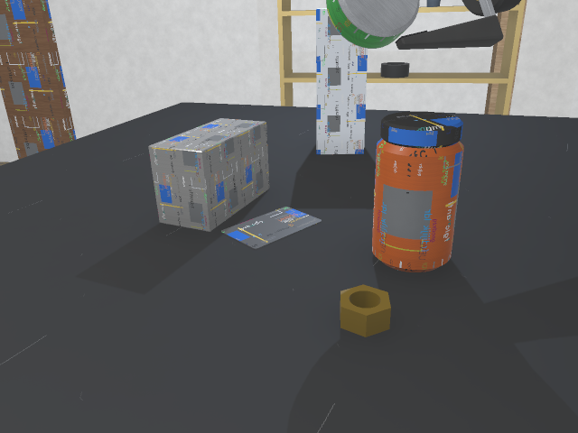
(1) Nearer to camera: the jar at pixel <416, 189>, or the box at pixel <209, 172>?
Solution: The jar
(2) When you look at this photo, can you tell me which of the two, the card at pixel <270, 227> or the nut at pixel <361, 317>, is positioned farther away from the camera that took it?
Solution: The card
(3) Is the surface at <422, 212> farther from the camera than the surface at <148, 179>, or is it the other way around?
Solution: The surface at <148, 179>
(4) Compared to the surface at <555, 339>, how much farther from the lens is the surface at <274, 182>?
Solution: 284 mm
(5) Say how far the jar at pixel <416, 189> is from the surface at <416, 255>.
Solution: 54 mm
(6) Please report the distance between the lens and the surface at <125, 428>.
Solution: 249 mm
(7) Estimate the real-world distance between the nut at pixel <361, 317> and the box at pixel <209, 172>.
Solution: 212 mm
